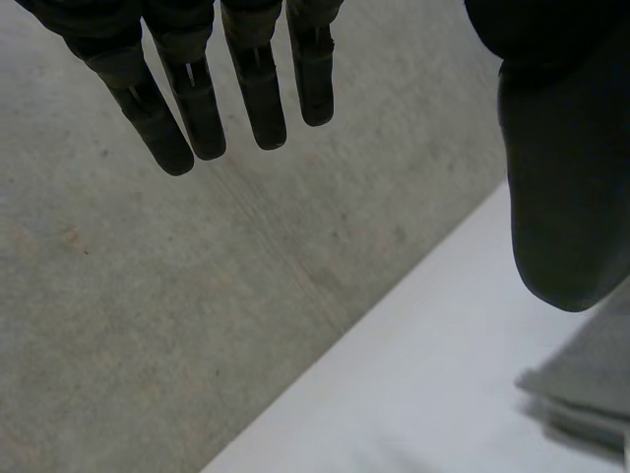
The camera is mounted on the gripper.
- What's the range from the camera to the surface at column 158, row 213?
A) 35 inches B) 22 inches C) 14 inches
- B
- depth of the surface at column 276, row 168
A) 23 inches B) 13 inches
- A
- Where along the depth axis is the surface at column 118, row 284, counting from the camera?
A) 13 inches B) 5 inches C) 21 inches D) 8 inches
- C
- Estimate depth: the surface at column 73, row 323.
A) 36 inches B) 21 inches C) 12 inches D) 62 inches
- B
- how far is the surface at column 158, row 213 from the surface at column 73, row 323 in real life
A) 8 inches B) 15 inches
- A
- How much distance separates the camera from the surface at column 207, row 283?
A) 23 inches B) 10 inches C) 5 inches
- A
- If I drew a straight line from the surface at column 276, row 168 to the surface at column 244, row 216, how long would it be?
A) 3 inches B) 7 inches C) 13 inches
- A
